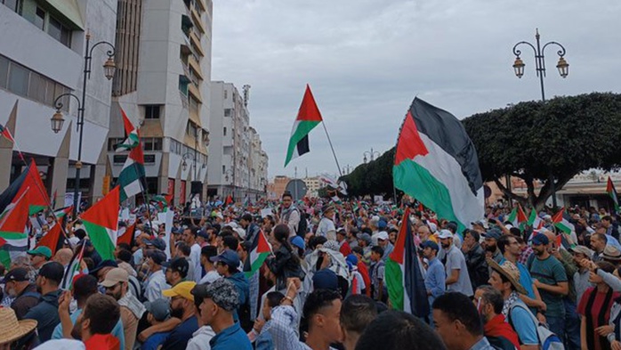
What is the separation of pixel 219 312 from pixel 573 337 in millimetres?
5192

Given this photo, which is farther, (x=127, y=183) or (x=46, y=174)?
(x=46, y=174)

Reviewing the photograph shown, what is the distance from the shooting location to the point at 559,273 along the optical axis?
205 inches

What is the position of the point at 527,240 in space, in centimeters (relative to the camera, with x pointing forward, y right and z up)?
(892, 487, -148)

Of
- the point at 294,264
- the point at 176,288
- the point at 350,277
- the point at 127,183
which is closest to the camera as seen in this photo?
the point at 176,288

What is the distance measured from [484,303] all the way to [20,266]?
5.21 meters

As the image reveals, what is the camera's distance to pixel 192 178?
47844 millimetres

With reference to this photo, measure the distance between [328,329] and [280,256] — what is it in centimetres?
182

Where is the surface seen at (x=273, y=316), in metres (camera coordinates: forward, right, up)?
(2.95, -0.27, -1.05)

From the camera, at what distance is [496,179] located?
29.9m

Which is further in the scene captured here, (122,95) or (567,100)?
(122,95)

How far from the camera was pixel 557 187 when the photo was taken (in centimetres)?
2620

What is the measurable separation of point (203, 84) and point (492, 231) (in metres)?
51.1

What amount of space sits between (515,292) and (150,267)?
4.44 m

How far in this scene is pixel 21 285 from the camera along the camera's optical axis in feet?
14.3

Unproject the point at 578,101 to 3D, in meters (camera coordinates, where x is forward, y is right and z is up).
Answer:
(22.94, 15.52, 4.27)

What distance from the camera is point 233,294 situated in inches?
115

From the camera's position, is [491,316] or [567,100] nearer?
[491,316]

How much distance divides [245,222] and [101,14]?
1020 inches

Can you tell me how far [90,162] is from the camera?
1121 inches

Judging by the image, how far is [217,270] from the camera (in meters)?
4.71

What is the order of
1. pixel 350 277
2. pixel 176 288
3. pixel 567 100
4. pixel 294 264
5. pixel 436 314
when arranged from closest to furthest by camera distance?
pixel 436 314
pixel 176 288
pixel 294 264
pixel 350 277
pixel 567 100

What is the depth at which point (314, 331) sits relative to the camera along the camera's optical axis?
2.81 meters
